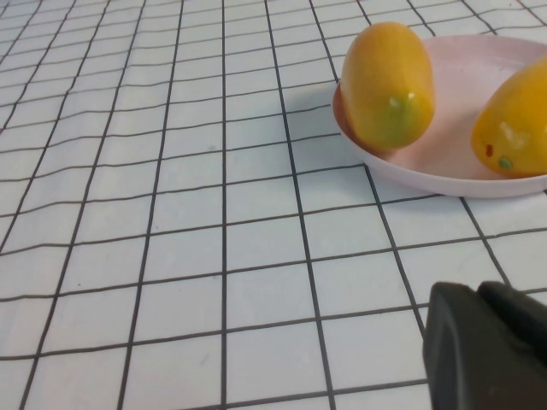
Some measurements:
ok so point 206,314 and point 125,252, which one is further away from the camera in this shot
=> point 125,252
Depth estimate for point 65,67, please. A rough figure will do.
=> roughly 563 millimeters
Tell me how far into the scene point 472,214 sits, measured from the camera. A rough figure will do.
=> roughly 305 millimeters
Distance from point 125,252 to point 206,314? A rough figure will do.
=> roughly 80 millimeters
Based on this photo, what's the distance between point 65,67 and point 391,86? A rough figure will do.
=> roughly 397 millimeters
